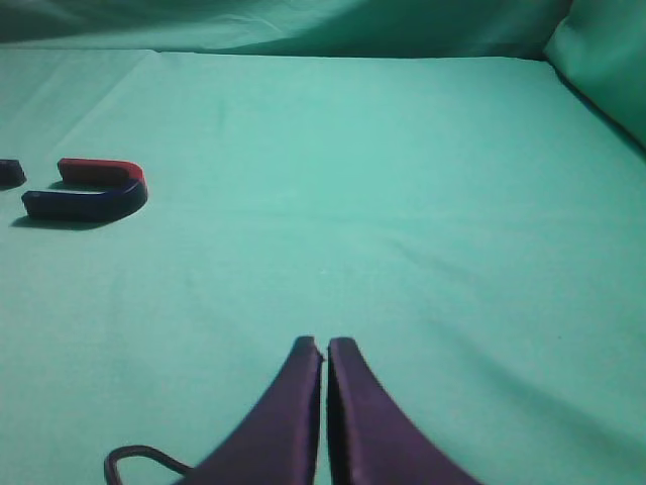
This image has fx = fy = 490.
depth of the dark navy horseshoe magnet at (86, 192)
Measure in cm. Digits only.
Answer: 39.1
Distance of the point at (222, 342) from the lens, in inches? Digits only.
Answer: 11.1
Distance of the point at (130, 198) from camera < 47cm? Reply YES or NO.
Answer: YES.
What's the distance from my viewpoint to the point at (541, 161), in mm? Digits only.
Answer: 425
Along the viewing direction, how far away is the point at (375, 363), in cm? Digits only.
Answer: 27.3
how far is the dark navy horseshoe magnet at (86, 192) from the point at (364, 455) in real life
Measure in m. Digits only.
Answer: 0.379
